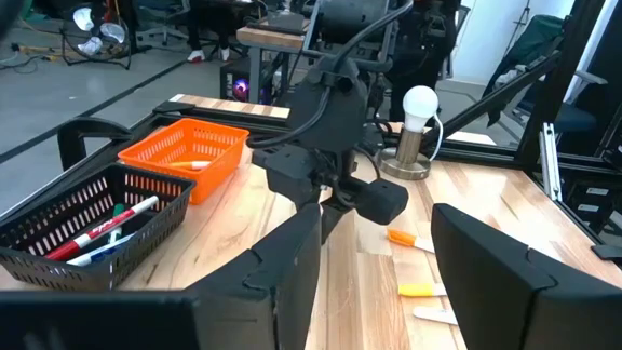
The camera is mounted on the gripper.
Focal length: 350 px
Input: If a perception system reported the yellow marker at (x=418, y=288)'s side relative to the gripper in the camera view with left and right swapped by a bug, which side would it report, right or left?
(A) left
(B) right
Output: A
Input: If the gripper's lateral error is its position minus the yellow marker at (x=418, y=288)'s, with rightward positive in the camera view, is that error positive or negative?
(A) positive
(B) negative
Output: B
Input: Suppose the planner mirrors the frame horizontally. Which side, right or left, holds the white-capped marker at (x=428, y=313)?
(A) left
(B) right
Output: A
